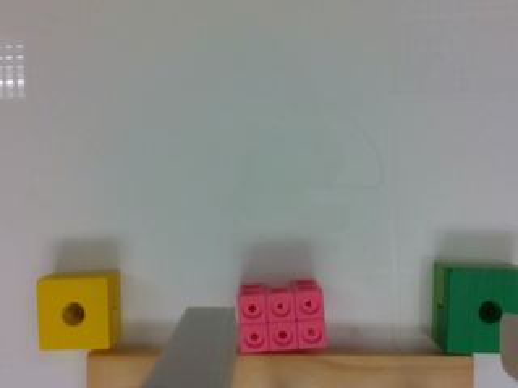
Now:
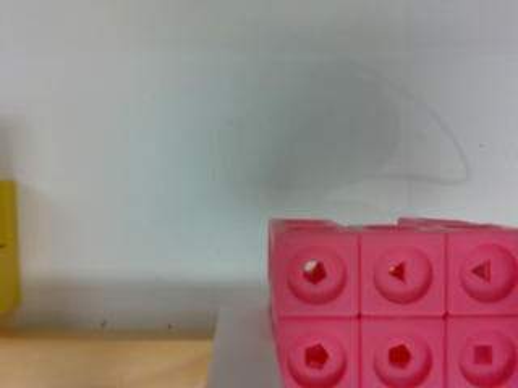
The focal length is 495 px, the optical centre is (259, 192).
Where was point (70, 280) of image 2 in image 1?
[147, 324]
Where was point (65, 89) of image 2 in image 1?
[146, 224]
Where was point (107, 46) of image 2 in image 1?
[167, 201]
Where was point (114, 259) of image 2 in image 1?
[170, 312]
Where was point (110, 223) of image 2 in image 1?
[168, 293]
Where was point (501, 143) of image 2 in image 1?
[374, 249]
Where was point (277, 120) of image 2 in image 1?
[256, 238]
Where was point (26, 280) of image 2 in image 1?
[124, 324]
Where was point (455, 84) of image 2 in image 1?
[349, 219]
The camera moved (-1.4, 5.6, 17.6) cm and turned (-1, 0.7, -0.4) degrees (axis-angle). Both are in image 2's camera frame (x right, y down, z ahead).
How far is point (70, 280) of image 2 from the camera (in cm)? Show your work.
Match in image 1: (147, 324)
Lens distortion: small
With the camera's turn undone = (147, 324) rotated by (1, -0.7, 0.4) degrees = (140, 314)
Parallax in x = 140 - 70 = 70 px
Pixels from centre = 140 - 259 = -119 px
Depth = (focal length × move right - pixels from centre × move ahead) / parallax = (495 × (-1.4) - (-119) × 17.6) / 70 = (-693 - (-2094.4)) / 70 = 1401.4 / 70 = 20.0 cm
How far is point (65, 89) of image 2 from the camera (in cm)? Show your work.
Match in image 1: (146, 224)
Lens distortion: small
With the camera's turn undone = (146, 224) rotated by (1, -0.7, 0.4) degrees = (140, 215)
Parallax in y = 215 - 89 = 126 px
Pixels from centre = 215 - 192 = 23 px
Depth = (focal length × move down - pixels from centre × move ahead) / parallax = (495 × 5.6 - 23 × 17.6) / 126 = (2772 - 404.8) / 126 = 2367.2 / 126 = 18.8 cm
